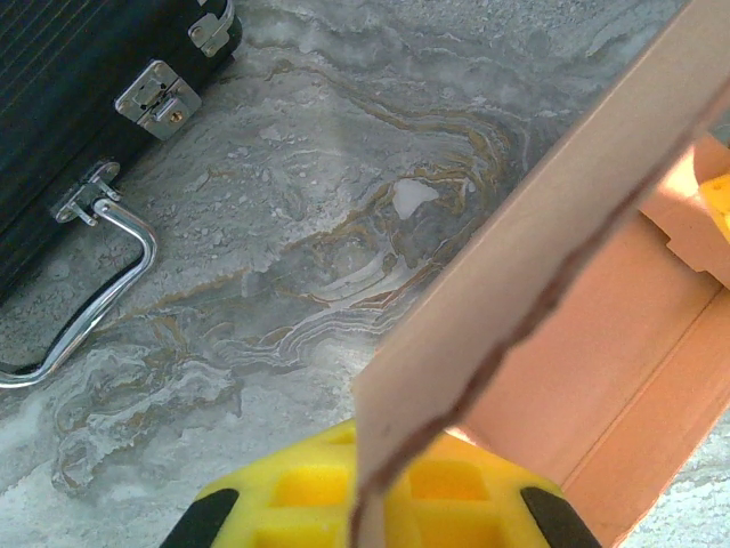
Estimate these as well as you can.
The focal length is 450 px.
How far should the jaws open to grab the metal latch @ column 157, row 102, in metres?
0.028
depth of the metal latch @ column 157, row 102
(Unit: metres)
0.185
Along the viewing direction, how far away is the bent metal handle, in metres?
0.210
